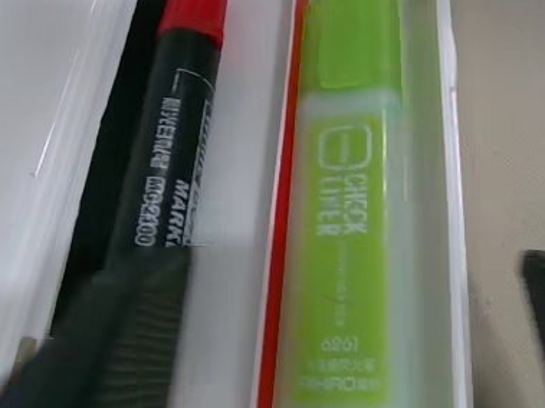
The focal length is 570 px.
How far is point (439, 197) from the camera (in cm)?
11.9
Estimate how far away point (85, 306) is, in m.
0.076
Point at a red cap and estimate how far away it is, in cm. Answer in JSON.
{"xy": [197, 2], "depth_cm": 14.2}
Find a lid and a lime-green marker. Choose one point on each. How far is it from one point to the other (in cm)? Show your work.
Lid: at (351, 52), depth ≈ 13.2 cm
Lime-green marker: at (344, 378), depth ≈ 10.0 cm
Difference in the image plane ≈ 6.7 cm
Depth difference = 13.2 − 10.0 = 3.2 cm
Straight-line distance = √(difference in the image plane² + depth difference²) = √(6.7² + 3.2²) = 7.4 cm
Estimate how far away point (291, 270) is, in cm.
11.3
